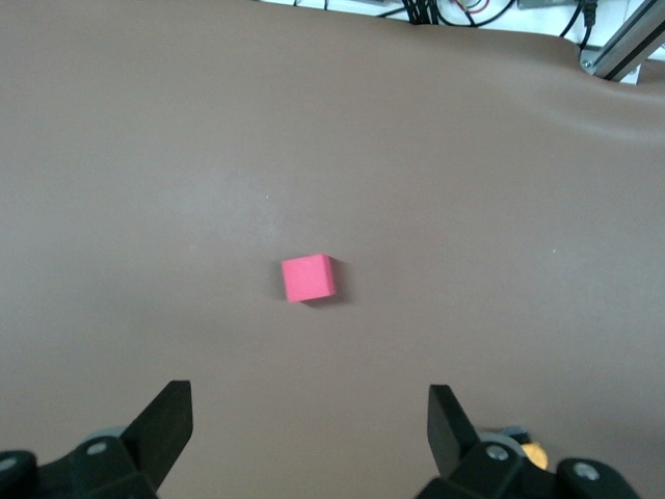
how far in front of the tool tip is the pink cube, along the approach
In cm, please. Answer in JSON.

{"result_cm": 39.8}

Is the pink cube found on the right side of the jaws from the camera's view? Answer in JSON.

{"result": false}

